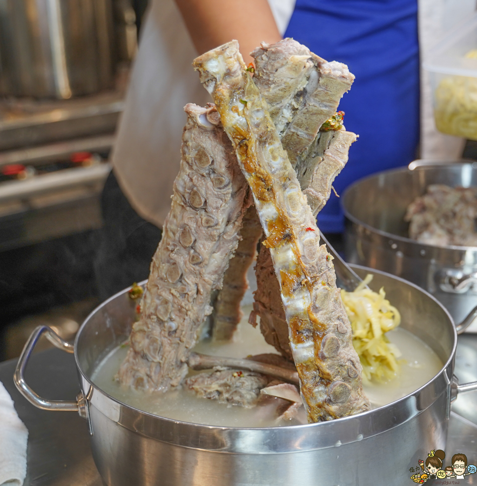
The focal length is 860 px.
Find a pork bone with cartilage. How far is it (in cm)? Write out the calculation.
Position in the image: (288, 243)
Endpoints: (221, 46), (348, 413)
Apparent size = sqrt((348 - 221)**2 + (413 - 46)**2) = 388 px
Actual size ~ 28.3 cm
Depth = focal length * actual size / apparent size = 860 * 28.3 / 388 = 62.7 cm
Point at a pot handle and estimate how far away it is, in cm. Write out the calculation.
Position in the image: (28, 390)
Endpoints: (31, 335), (61, 410)
Apparent size = sqrt((61 - 31)**2 + (410 - 335)**2) = 81 px
Actual size ~ 6.4 cm
Depth = focal length * actual size / apparent size = 860 * 6.4 / 81 = 68.0 cm
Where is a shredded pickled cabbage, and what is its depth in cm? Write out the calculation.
Position in the image: (373, 330)
Endpoints: (362, 283), (384, 380)
Apparent size = sqrt((384 - 362)**2 + (380 - 283)**2) = 99 px
Actual size ~ 9.0 cm
Depth = focal length * actual size / apparent size = 860 * 9.0 / 99 = 78.2 cm
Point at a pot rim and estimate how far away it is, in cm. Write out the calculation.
Position in the image: (285, 432)
Endpoints: (101, 411), (447, 392)
Apparent size = sqrt((447 - 101)**2 + (411 - 392)**2) = 347 px
Actual size ~ 23.9 cm
Depth = focal length * actual size / apparent size = 860 * 23.9 / 347 = 59.2 cm
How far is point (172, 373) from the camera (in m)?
0.72
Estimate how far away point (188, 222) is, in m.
0.67
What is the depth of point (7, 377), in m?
0.85
